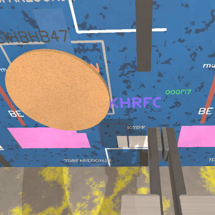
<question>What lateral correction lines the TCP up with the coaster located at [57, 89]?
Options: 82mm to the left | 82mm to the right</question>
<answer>82mm to the left</answer>
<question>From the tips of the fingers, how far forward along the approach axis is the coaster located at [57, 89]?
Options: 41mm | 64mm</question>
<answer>64mm</answer>
